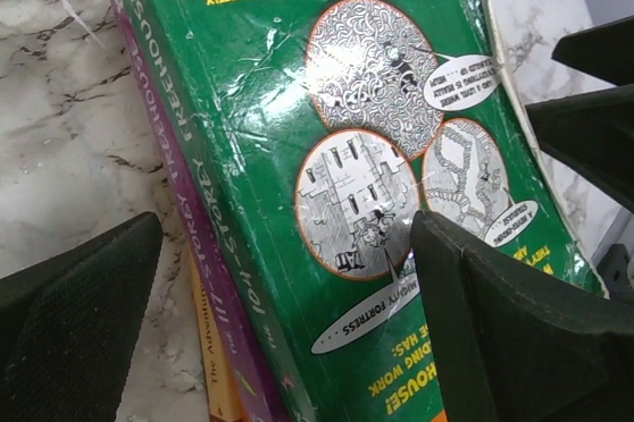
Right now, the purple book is 2.2 inches from the gripper tips.
